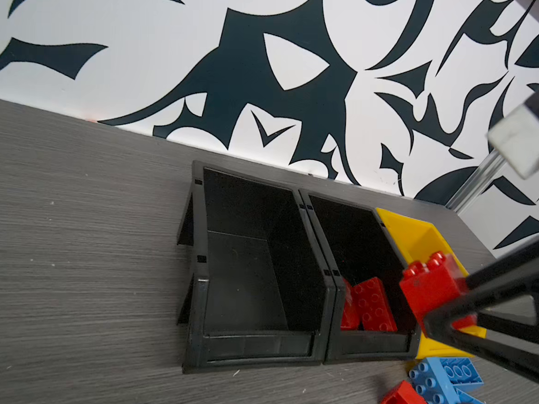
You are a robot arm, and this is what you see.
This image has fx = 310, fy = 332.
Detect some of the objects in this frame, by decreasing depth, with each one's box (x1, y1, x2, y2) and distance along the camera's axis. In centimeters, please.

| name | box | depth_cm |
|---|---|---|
| yellow plastic bin | [377, 208, 487, 359] | 49.0 |
| black plastic bin | [300, 190, 421, 362] | 42.6 |
| blue toy brick | [437, 358, 484, 391] | 35.8 |
| black plastic bin | [178, 162, 336, 372] | 34.7 |

